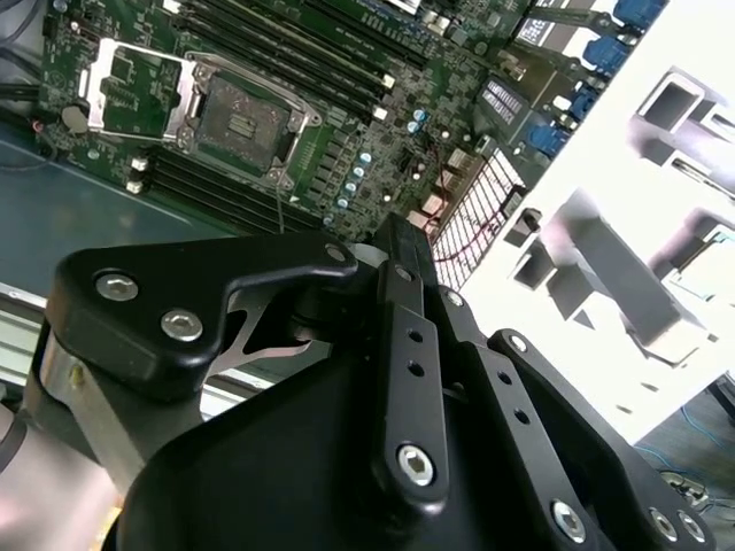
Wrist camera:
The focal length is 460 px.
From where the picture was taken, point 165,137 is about 33 cm away.
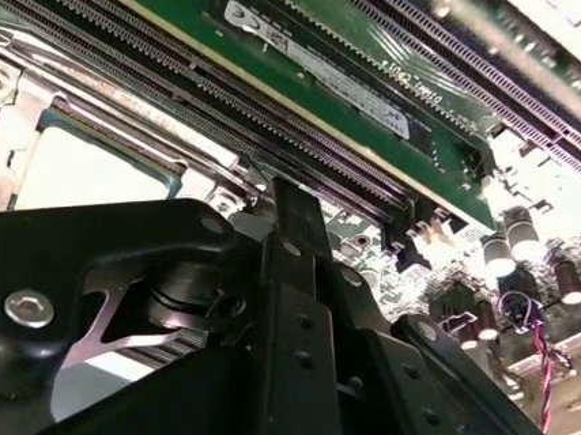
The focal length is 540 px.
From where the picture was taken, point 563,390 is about 18 cm away.
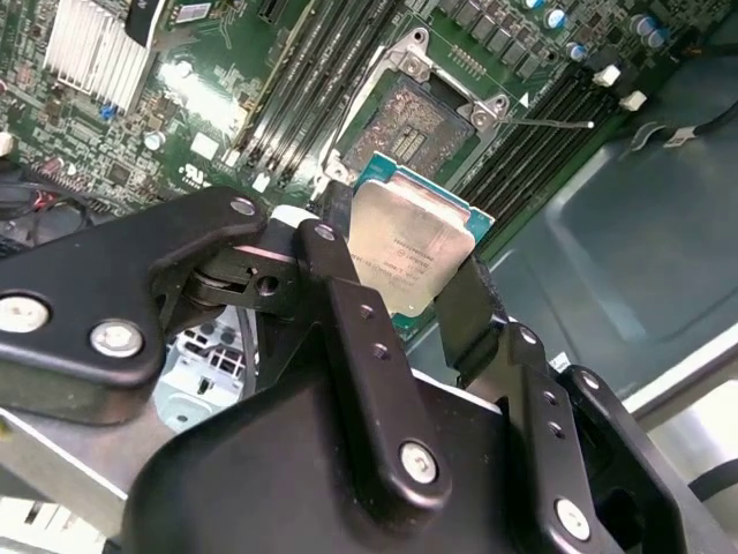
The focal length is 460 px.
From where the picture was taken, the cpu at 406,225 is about 14 cm away.
